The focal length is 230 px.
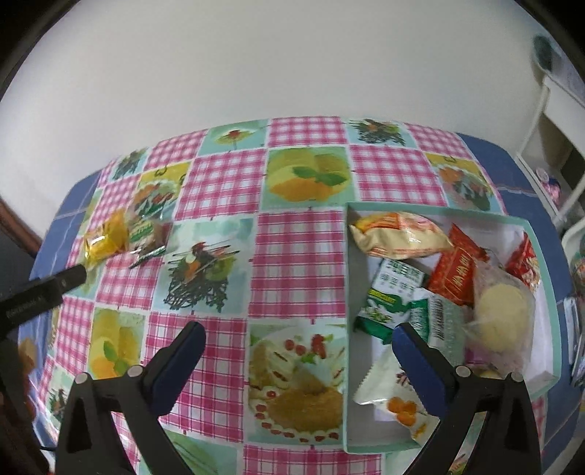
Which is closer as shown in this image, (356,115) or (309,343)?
(309,343)

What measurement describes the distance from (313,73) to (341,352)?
0.401 m

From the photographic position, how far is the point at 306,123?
33.6 centimetres

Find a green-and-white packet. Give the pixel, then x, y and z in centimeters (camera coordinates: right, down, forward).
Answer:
(391, 292), at (8.0, 3.0, 17.6)

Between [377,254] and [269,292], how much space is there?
0.109 metres

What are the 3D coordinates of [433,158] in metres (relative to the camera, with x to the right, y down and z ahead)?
(0.217, -0.157, 0.285)

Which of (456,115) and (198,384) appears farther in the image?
(456,115)

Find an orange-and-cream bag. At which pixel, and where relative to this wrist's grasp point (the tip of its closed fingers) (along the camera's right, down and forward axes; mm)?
(399, 236), offset (90, -55, 56)

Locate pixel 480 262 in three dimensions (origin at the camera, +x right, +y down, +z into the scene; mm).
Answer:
(163, 5, 150)

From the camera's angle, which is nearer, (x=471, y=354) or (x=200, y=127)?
(x=471, y=354)

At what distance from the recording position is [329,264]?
8.89 inches

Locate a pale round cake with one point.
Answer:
(503, 311)

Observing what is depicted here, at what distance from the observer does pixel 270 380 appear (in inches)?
6.99

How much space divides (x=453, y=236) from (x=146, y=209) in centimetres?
42.9

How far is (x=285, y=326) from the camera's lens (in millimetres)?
201

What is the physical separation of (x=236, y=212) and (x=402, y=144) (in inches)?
10.92

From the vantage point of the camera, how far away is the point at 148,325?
0.209 metres

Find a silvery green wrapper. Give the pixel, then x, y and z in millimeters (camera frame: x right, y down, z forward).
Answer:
(444, 327), at (113, 54, 139)

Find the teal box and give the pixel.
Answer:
(545, 292)

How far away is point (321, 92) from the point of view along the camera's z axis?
310mm

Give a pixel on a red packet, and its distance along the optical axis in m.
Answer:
(455,272), 0.190 m

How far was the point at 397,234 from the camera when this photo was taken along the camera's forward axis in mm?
186

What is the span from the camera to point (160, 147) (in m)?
0.352
